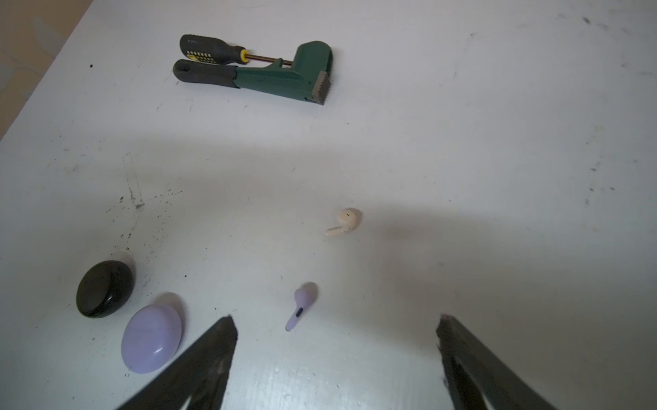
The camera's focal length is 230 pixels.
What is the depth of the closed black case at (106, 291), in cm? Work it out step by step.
Real span ≈ 4.7 cm
Opposite edges: (85, 273), (122, 305)
Span in the image = sqrt((122 - 85)^2 + (305 - 273)^2) = 49 px
Depth = focal length * real span / span in the image = 230 * 4.7 / 49 = 22.1 cm
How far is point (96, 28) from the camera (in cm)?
43.0
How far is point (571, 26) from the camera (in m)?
0.22
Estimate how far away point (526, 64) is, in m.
0.22
